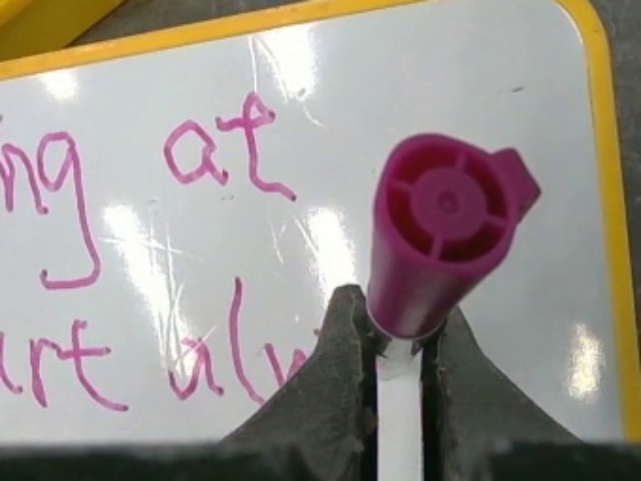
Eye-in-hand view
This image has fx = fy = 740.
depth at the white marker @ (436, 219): 6.7 centimetres
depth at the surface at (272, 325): 23.1 centimetres
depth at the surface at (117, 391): 26.1 centimetres
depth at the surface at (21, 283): 26.8 centimetres
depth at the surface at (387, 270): 7.7 centimetres
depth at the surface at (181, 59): 22.4 centimetres
